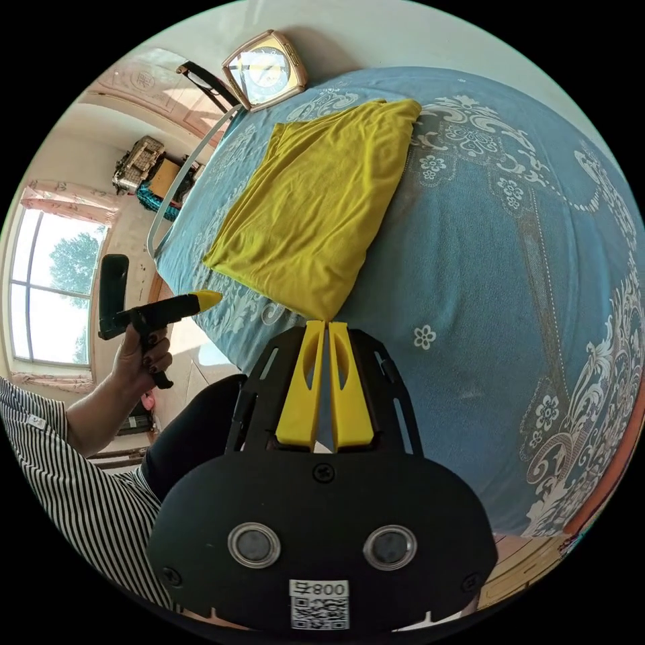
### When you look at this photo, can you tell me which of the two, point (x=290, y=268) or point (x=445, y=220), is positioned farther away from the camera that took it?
Point (x=290, y=268)

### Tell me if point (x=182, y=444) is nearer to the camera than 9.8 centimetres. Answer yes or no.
No

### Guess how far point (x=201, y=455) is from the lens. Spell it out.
Twenty-one centimetres

